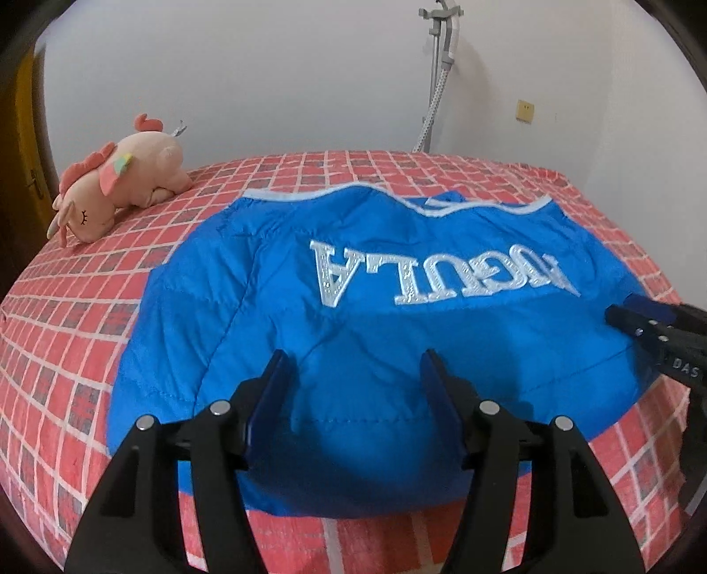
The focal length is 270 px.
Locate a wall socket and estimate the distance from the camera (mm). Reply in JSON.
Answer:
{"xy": [526, 110], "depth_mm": 772}

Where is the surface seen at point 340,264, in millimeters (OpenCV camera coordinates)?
(-10, -17, 179)

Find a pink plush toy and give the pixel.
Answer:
(119,190)

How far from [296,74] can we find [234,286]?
91.9cm

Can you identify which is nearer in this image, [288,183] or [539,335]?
[539,335]

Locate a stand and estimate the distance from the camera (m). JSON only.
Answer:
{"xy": [437, 79], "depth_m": 0.607}

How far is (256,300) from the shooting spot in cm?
15.5

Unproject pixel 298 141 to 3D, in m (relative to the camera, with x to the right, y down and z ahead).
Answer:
(-0.207, -0.541, 0.868)

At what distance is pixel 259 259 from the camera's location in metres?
0.173

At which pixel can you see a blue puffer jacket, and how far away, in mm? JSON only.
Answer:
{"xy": [375, 283], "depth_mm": 172}

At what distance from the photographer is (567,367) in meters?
0.118

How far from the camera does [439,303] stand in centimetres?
16.2

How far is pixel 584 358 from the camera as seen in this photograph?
12.0 centimetres

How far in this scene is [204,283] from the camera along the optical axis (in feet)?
0.518

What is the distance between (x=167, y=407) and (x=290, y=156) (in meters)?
0.583

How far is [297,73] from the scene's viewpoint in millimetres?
691

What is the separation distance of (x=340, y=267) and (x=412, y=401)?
98mm

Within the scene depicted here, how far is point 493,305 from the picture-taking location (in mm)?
158

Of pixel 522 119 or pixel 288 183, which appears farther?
pixel 522 119

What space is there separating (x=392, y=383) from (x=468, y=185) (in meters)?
0.434

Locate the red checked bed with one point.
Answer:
[88, 318]

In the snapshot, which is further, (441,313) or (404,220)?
(404,220)
